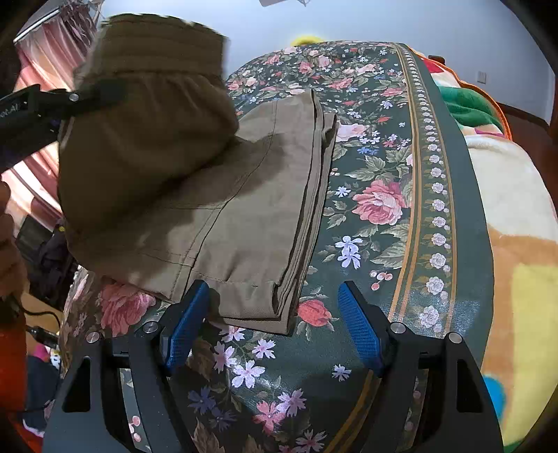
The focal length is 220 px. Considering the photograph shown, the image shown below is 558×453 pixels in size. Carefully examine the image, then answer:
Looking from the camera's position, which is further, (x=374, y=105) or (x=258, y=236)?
(x=374, y=105)

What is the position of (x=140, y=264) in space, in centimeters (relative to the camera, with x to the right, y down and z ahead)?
(-9.6, 2.4, 13.4)

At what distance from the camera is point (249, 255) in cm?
13.6

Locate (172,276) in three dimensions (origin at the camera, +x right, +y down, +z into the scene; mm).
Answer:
(-65, 29, 126)

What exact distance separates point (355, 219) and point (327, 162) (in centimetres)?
8.5

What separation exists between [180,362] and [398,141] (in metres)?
0.274

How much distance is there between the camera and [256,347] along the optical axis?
97mm

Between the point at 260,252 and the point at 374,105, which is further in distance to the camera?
the point at 374,105

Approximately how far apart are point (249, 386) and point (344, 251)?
10.4 cm

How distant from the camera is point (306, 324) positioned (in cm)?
10.9

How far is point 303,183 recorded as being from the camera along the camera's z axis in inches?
7.24

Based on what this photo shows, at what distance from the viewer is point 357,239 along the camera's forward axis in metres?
0.148

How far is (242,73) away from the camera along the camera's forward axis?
0.636m

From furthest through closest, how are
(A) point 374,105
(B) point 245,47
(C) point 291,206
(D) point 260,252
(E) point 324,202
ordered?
(B) point 245,47
(A) point 374,105
(E) point 324,202
(C) point 291,206
(D) point 260,252

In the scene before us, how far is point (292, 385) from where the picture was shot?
0.264 feet

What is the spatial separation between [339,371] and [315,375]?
0.039 feet

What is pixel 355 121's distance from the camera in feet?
0.948
